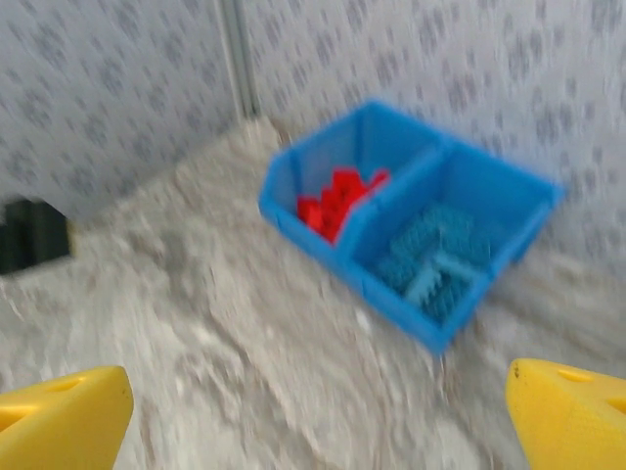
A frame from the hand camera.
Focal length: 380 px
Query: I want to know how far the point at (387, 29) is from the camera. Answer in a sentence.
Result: From the viewpoint of this photo, the point at (387, 29) is 51.4 centimeters away.
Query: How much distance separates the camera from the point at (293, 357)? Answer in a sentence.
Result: Judging by eye, the point at (293, 357) is 44.3 centimeters from the camera.
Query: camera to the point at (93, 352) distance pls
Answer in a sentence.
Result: The range from the camera to the point at (93, 352) is 45.7 centimeters.
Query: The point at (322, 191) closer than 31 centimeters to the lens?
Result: no
